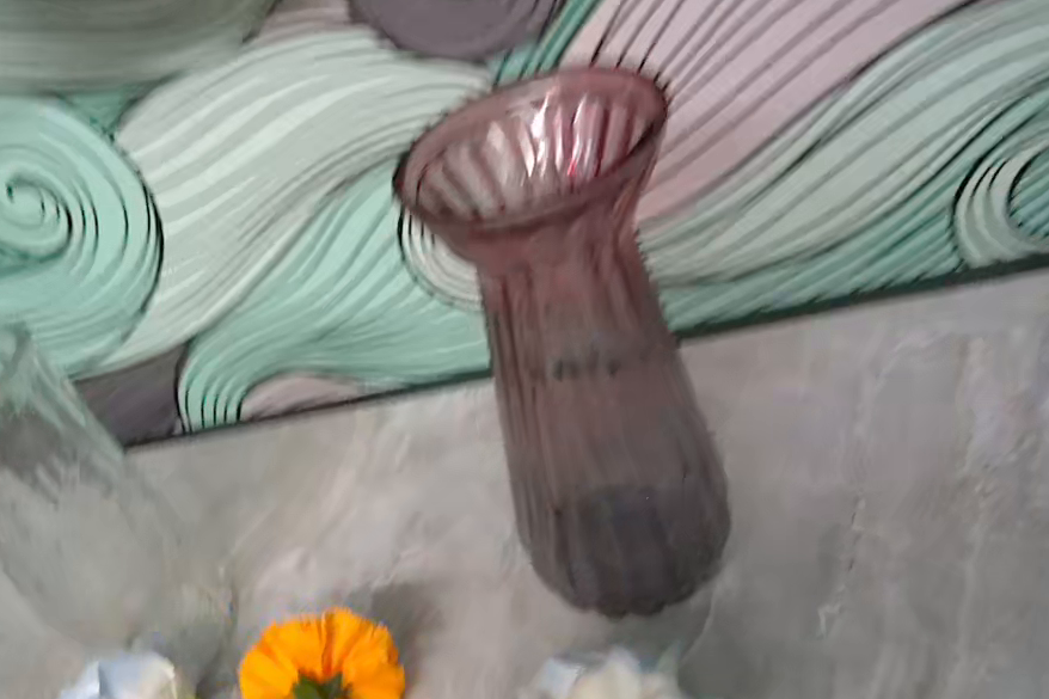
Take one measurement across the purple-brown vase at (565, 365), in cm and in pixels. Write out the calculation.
Physical size ~ 21.8 cm
Edges: (521, 84), (604, 613)
Size in the image = sqrt((604 - 521)**2 + (613 - 84)**2) = 535 px
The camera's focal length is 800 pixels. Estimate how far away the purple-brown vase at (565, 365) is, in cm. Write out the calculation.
Distance from the camera = focal length * physical size / size in the image = 800 * 21.8 / 535 = 32.6 cm
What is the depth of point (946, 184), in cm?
46.2
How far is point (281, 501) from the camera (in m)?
0.515
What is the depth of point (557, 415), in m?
0.324
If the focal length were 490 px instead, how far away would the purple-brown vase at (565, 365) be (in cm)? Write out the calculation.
Distance from the camera = focal length * physical size / size in the image = 490 * 21.8 / 535 = 20.0 cm
